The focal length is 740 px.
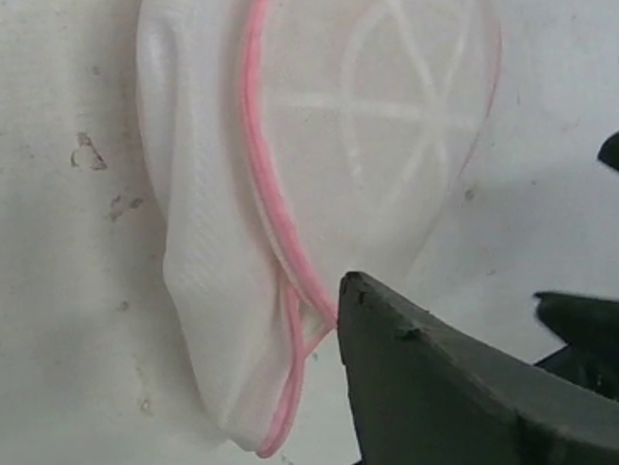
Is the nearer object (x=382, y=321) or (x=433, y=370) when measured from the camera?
(x=433, y=370)

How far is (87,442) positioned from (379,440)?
0.142m

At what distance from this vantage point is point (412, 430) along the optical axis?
0.106 m

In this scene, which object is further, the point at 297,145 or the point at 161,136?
the point at 297,145

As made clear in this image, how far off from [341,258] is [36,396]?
107 millimetres

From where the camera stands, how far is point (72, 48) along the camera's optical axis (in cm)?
22.3

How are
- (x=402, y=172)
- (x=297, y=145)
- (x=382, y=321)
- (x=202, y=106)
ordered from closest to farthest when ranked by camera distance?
(x=382, y=321) → (x=202, y=106) → (x=297, y=145) → (x=402, y=172)

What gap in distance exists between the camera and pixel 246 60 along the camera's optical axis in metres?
0.214

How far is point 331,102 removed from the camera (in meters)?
0.237

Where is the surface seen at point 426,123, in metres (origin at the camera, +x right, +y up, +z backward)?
(0.039, 0.038, -0.266)

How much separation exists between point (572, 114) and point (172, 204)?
0.297 meters

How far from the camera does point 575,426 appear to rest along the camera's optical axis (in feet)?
0.256

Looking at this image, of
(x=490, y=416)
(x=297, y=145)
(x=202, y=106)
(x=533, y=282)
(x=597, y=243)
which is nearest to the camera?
(x=490, y=416)

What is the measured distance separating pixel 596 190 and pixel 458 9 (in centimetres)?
21.3

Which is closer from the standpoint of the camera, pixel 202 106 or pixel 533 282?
pixel 202 106

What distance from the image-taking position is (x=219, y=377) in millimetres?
227

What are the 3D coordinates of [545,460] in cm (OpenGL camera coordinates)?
(2.0, -2.0, -7.0)

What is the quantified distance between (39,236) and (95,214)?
0.021m

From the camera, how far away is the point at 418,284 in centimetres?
34.7

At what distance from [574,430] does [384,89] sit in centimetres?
18.7

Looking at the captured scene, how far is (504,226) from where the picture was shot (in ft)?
1.288

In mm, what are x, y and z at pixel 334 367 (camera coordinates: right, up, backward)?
(9, -55, -312)

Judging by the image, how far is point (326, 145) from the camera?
0.237 metres
